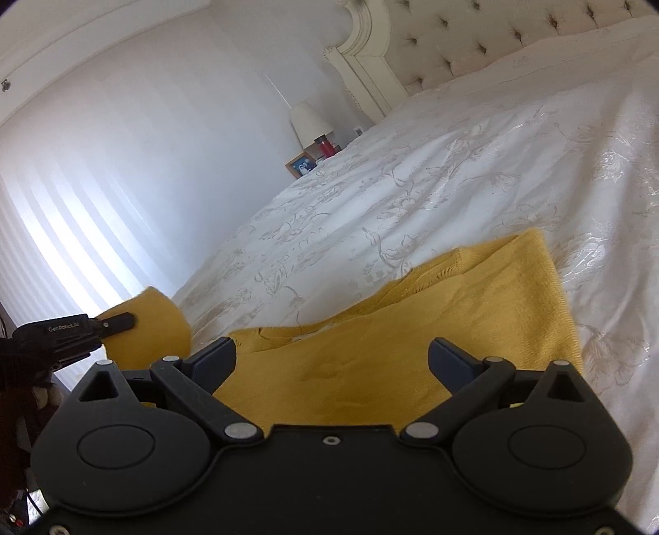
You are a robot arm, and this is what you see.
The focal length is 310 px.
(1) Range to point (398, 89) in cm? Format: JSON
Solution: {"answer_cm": 113.0}
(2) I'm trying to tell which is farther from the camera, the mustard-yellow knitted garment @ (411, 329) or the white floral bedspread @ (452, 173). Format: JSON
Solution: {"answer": "white floral bedspread"}
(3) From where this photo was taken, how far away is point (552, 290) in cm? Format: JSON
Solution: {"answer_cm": 15.3}
